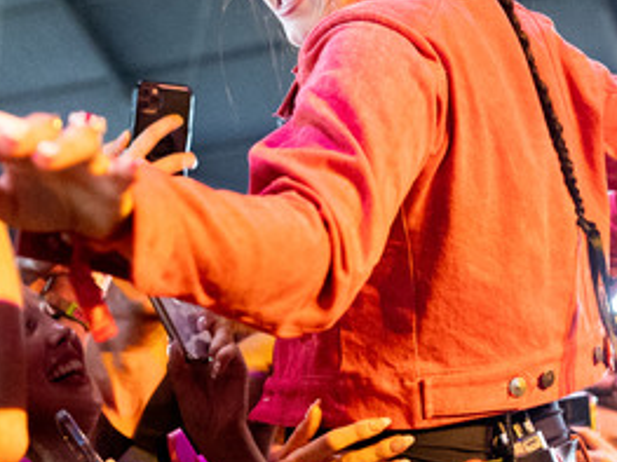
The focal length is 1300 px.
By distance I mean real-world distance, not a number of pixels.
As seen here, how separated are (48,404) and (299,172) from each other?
1.60 metres

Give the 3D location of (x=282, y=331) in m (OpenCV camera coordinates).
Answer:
(-0.03, 0.10, 1.29)

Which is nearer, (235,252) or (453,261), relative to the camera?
(235,252)

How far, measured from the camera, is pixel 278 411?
5.94 ft

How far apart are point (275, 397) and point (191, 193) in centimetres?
67

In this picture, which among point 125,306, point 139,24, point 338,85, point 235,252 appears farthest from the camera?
point 139,24

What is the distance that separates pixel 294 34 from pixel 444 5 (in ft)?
1.51

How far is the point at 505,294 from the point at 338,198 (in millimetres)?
406

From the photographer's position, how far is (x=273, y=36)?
2.64 meters

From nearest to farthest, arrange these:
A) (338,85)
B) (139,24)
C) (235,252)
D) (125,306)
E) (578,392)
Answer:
(235,252) → (338,85) → (578,392) → (125,306) → (139,24)

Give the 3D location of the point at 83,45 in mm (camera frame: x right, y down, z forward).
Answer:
(-2231, -1836, 12641)

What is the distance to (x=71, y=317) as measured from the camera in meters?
2.84

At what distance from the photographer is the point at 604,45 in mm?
12218

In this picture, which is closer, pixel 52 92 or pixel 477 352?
pixel 477 352

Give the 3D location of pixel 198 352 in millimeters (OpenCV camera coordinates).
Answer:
(-238, 261, 2791)

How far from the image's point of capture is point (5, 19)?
12.6 meters

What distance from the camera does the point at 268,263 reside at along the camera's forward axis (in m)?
1.22

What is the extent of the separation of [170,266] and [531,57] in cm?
84

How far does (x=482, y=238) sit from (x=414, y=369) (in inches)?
7.3

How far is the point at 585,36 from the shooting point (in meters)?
12.2

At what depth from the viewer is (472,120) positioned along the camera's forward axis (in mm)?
1675

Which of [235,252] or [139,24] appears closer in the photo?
[235,252]

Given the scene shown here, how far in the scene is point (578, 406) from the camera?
1.85m
